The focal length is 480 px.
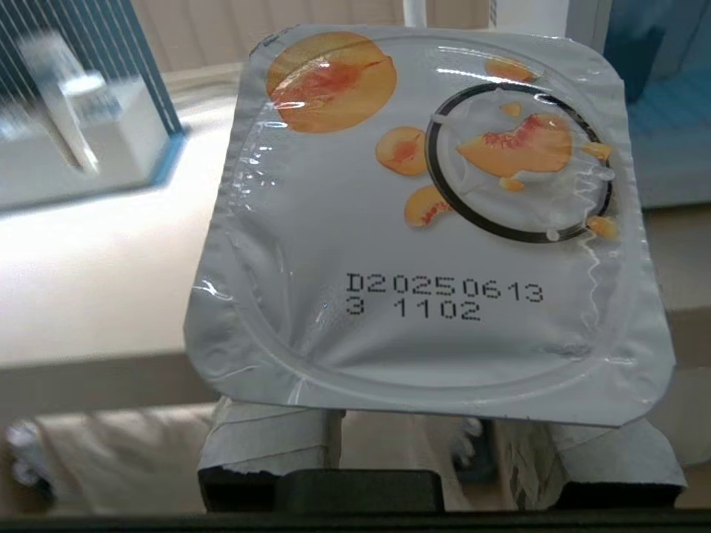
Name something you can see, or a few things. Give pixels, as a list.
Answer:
- small white plastic yogurt-style cup (427, 223)

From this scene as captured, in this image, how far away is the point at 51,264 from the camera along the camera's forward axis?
0.570 metres

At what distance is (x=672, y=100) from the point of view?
0.521 metres

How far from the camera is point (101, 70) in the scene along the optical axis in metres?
0.703

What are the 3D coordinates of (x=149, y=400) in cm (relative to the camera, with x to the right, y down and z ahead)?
(-20.4, 13.3, 48.3)

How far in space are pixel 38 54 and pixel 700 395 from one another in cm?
98.9

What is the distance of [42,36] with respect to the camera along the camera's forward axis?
639 millimetres

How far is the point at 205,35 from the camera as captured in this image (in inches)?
36.26

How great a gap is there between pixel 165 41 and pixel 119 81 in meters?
0.263

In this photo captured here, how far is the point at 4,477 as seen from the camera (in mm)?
802

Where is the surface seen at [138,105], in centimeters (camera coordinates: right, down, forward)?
(-30.2, -22.4, 68.1)

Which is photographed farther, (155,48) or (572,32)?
(155,48)

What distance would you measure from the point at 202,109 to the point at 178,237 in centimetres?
39.2

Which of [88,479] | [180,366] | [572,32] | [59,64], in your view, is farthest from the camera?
[88,479]

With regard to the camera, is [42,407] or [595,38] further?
[42,407]

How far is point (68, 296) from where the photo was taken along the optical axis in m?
0.518

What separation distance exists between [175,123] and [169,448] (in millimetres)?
519

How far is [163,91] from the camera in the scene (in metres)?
0.734
